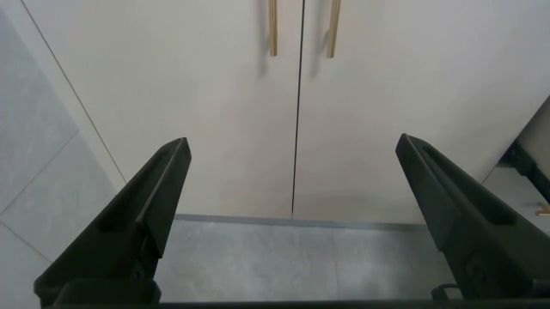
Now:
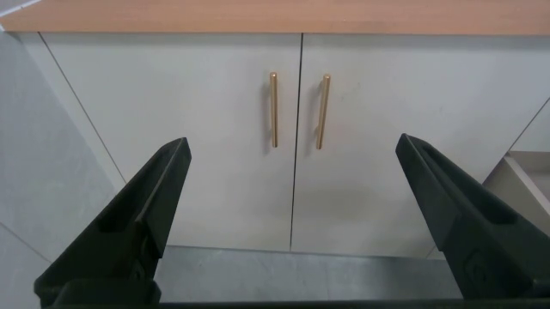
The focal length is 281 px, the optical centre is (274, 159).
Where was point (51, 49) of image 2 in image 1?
out of view
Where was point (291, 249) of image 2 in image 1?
[293, 216]
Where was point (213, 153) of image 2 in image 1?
[197, 73]
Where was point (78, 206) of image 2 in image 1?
[27, 139]
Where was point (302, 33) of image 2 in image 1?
out of view
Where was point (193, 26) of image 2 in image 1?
out of view
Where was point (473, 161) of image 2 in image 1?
[523, 84]
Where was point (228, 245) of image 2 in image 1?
[219, 211]
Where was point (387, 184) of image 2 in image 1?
[411, 121]
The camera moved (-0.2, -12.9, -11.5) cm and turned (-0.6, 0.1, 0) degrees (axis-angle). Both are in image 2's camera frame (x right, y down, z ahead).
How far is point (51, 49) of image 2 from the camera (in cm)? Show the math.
In image 1: out of view, so can't triangulate
Estimated depth ≈ 42.2 cm
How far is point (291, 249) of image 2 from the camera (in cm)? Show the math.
In image 1: (293, 216)
Lens distortion: small
Corrected for the turn = (293, 216) rotated by (0.6, -0.1, 0) degrees = (292, 213)
Disparity in y = 213 − 249 = -36 px
Pixels from centre = 213 − 159 = 54 px
Depth = (focal length × move down − pixels from centre × move ahead) ÷ disparity = (281 × (-12.9) − 54 × (-11.5)) ÷ (-36) = (-3624.9 − (-621)) ÷ (-36) = -3003.9 ÷ (-36) = 83.4 cm
